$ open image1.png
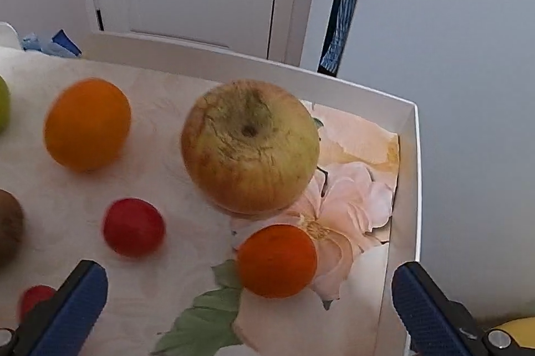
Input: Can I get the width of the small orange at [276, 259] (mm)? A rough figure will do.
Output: approximately 38 millimetres
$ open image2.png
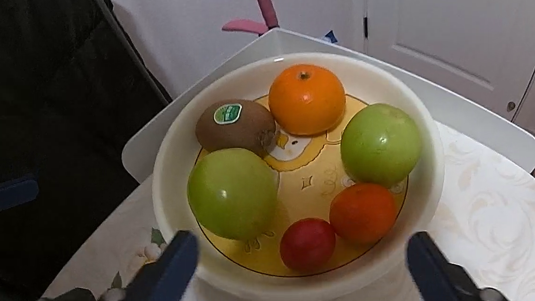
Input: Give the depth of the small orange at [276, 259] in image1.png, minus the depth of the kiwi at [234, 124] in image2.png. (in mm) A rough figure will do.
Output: -43 millimetres
